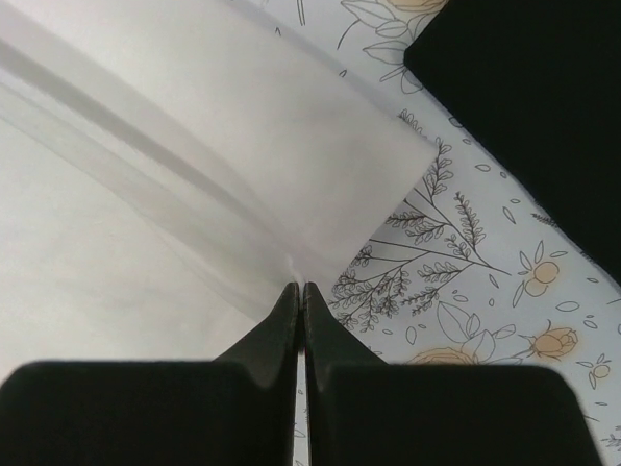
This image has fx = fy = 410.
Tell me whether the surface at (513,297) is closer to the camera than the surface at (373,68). no
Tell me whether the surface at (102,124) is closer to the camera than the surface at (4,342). yes
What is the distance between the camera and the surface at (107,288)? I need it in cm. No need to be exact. Roughly 19 cm from the viewpoint.
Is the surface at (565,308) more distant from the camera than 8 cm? yes
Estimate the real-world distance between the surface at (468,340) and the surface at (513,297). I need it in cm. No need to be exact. The distance is about 3 cm.
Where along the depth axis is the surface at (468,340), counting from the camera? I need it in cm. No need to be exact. Estimated at 19 cm.
